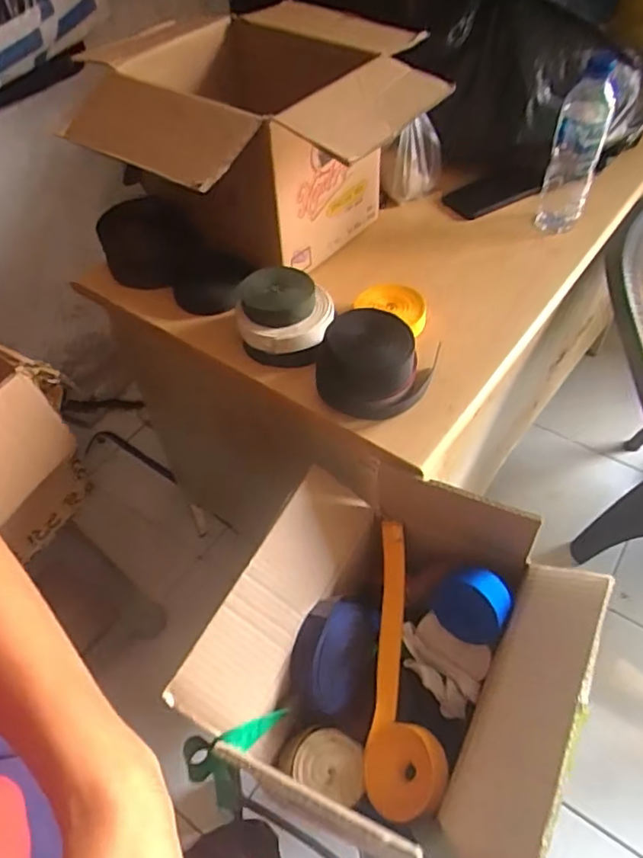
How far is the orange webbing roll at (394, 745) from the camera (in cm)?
66.8
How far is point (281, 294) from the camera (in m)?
0.729
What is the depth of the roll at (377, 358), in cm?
69.2
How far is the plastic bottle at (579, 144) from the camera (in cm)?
84.6
